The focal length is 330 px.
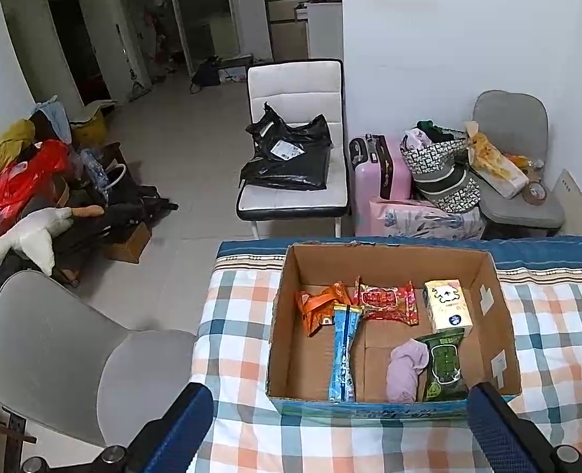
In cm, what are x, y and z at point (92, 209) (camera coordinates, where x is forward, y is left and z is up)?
(154.1, 107.5, 18.7)

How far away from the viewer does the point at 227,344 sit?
1.768ft

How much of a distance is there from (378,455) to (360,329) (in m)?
0.215

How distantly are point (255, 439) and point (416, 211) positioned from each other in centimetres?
107.5

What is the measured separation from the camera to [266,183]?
1.314 meters

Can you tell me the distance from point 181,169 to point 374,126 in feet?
5.118

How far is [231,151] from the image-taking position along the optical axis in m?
2.453

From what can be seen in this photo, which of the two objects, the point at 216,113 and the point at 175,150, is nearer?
the point at 175,150

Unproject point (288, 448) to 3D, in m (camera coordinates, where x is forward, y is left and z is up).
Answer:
(0.399, 0.012, -0.299)

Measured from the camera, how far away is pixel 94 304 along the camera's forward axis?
1.634 metres

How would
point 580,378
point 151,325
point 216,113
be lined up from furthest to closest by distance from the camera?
point 216,113, point 151,325, point 580,378

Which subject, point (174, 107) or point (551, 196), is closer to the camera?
point (551, 196)

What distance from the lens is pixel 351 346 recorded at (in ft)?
1.673

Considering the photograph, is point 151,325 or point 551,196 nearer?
point 551,196

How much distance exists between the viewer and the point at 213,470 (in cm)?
39.2

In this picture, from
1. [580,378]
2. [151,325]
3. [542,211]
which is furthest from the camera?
[151,325]

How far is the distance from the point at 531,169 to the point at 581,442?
4.195ft

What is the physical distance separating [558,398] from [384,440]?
1.059 feet

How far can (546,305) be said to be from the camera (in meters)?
0.488

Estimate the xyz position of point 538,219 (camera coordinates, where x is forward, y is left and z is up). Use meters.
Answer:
(1.058, -0.987, 0.111)

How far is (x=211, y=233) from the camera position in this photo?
1.854m

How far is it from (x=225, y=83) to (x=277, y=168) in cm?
291.7

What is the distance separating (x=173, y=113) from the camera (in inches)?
129.15
